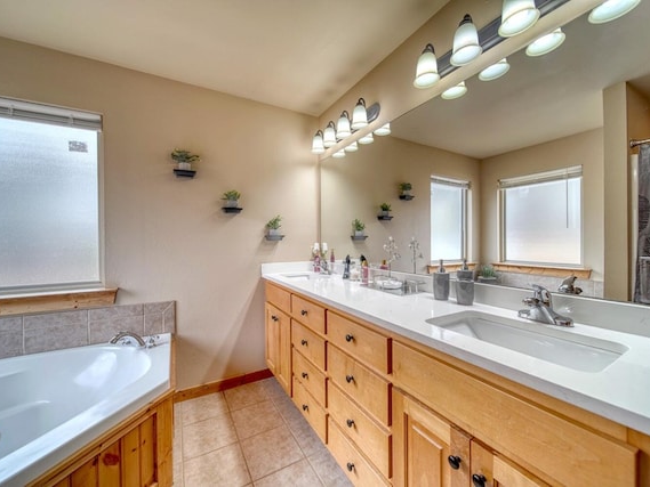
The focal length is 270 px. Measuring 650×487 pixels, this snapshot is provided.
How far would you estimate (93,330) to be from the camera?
1747 millimetres

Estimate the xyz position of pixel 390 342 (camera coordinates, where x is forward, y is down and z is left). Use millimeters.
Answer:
(1001, 366, -237)

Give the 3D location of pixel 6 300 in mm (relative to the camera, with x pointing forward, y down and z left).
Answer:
(1527, 333, 1856)

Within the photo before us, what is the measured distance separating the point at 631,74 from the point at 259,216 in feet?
7.01

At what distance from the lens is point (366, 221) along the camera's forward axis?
6.86 ft

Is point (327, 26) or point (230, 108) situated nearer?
point (327, 26)

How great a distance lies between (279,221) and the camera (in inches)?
94.7

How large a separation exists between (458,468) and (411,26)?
2.00 meters

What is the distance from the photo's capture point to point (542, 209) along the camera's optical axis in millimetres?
1120

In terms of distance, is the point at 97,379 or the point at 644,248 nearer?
the point at 644,248

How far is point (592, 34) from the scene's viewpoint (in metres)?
0.93

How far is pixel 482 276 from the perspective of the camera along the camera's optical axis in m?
1.29

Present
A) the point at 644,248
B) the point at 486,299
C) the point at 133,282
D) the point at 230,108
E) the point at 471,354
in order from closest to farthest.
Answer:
the point at 471,354 → the point at 644,248 → the point at 486,299 → the point at 133,282 → the point at 230,108

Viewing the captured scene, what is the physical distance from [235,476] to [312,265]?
5.20 feet

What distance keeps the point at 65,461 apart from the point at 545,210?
75.5 inches

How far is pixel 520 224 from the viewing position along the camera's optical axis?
3.92ft

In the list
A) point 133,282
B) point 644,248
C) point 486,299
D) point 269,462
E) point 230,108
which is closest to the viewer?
point 644,248

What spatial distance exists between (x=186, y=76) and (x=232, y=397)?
244cm

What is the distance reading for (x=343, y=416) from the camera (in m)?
1.25

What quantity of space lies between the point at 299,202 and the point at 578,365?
2.11 m

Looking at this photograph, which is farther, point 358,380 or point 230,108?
point 230,108

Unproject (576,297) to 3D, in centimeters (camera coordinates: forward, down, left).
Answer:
(100, 19, -90)

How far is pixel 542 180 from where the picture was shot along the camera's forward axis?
110 centimetres
